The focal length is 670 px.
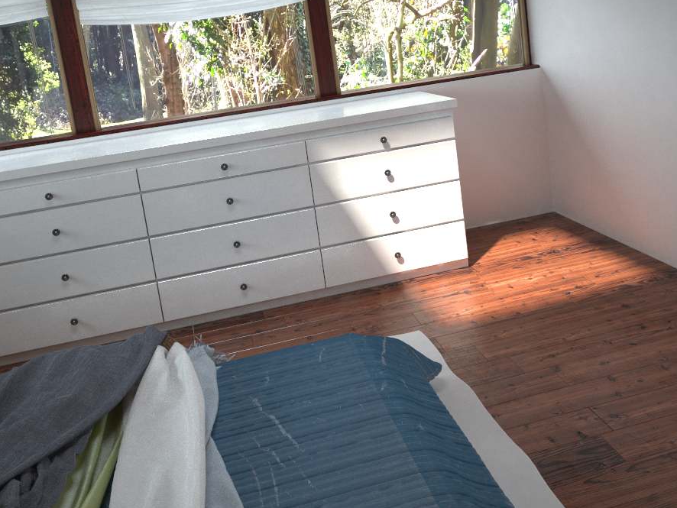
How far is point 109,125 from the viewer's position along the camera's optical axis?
3.59 m

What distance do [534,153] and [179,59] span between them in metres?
2.18

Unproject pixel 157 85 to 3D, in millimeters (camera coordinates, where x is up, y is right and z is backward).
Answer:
(919, -997, -3571)

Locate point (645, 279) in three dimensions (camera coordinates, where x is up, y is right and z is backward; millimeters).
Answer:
(-113, 1392, -3095)

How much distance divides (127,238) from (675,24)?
8.50ft

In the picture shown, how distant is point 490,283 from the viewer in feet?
10.8

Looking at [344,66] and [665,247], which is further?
[344,66]

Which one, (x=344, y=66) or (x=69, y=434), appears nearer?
(x=69, y=434)

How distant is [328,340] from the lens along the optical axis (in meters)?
2.30

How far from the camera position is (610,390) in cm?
235

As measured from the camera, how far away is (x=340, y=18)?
366 cm

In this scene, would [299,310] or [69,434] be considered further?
[299,310]

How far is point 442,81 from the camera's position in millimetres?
3796

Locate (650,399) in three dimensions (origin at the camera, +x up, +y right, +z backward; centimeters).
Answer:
(-46, 101, -227)

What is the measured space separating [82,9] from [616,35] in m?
2.70

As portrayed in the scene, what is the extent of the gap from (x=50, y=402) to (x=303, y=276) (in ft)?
5.30

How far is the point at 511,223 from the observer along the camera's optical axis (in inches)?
160

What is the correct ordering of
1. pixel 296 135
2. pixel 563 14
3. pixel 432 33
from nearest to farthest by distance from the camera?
pixel 296 135 < pixel 563 14 < pixel 432 33

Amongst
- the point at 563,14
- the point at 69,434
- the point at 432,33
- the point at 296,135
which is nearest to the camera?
the point at 69,434

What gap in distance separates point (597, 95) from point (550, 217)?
91 cm

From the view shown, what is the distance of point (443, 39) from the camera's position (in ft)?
12.5

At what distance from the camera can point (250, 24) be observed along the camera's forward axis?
3571 millimetres

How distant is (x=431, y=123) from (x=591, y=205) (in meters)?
1.15
